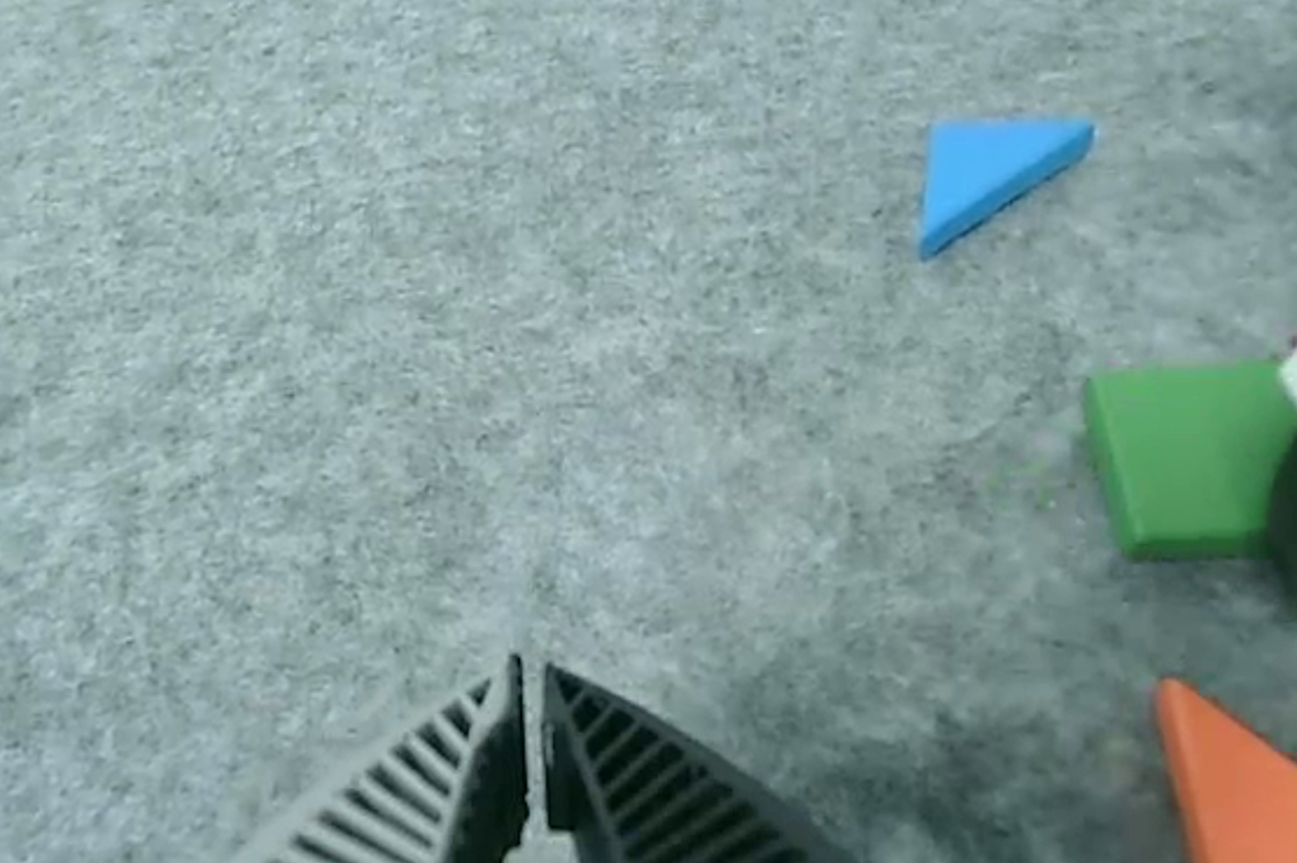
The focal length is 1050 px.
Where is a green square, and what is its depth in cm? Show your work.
Pixel: (1190, 444)
Edges: (1189, 368), (1203, 556)
Size in pixels = √((1203 - 1189)² + (556 - 368)²) = 189 px
True size ≈ 3.5 cm
Depth = focal length × true size / size in pixels = 1050 × 3.5 / 189 = 19.4 cm
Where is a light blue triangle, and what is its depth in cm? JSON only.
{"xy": [990, 164], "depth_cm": 22.9}
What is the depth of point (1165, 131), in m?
0.238
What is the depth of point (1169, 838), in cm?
16.3
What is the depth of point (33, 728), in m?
0.213
